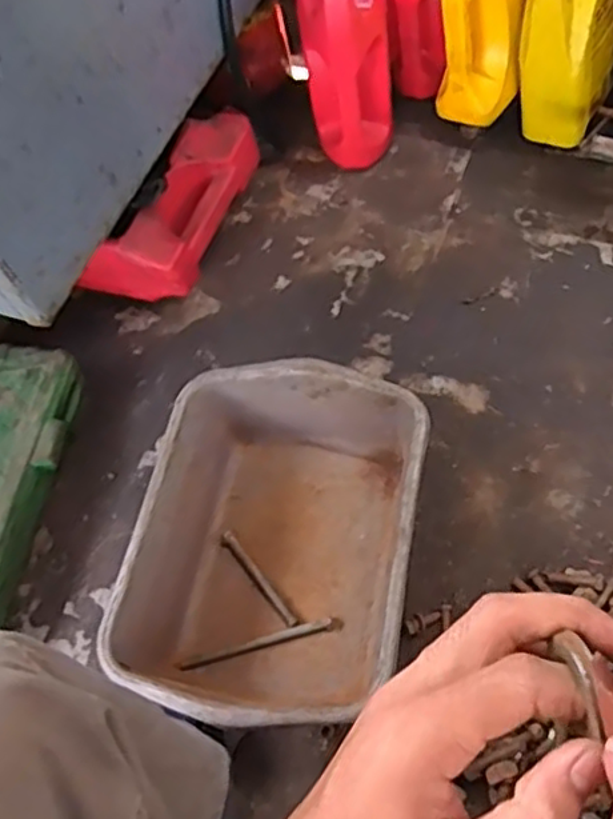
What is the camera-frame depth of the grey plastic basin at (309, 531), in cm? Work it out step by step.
Opposite edges: (265, 361), (265, 726)
Actual size across the view ≈ 37.4 cm
Size in the image = 726 - 361 = 365 px
Focal length ≈ 760 px
Distance from the camera = focal length · actual size / size in the image = 760 · 37.4 / 365 = 77.9 cm
